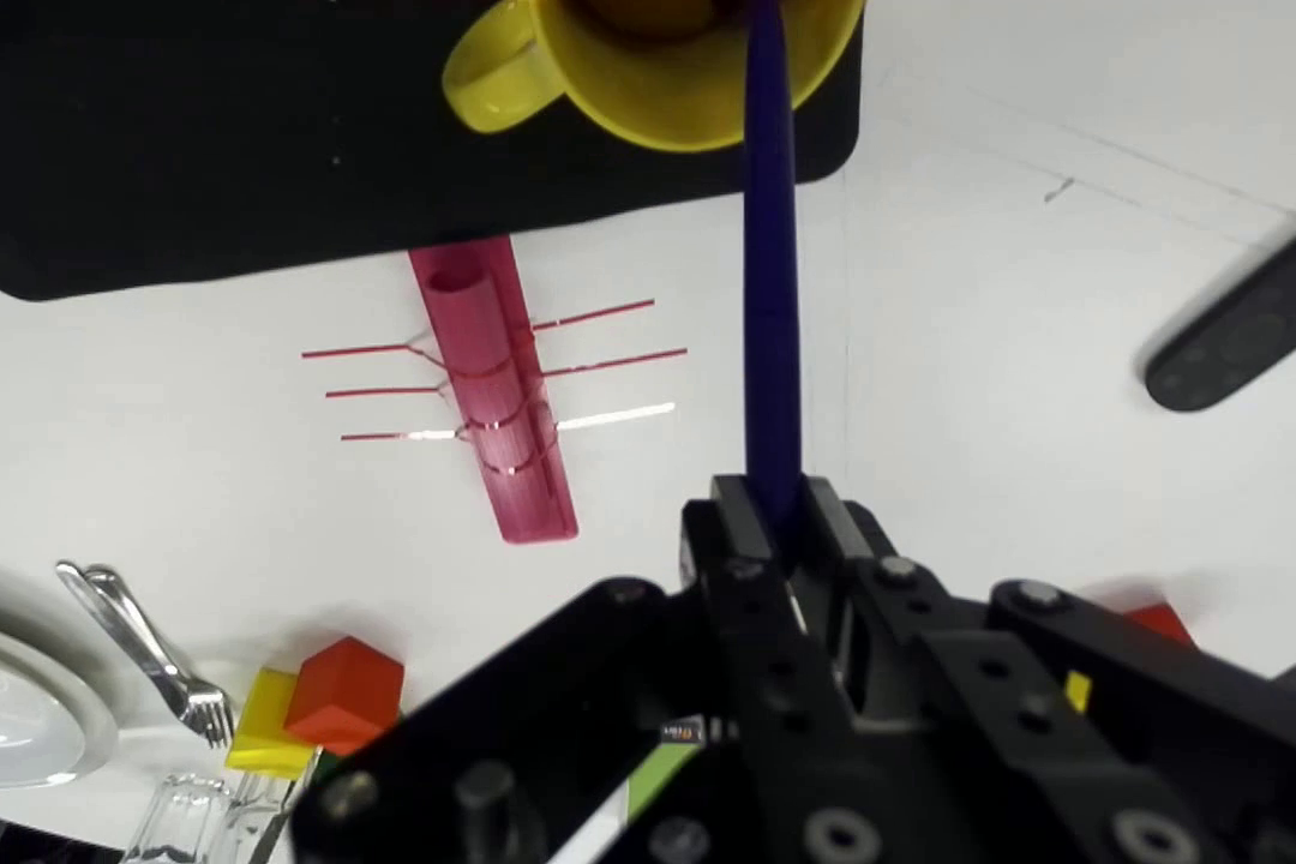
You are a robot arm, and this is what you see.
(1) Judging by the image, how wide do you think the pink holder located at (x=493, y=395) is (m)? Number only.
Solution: 0.044
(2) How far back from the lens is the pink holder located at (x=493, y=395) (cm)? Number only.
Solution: 37.0
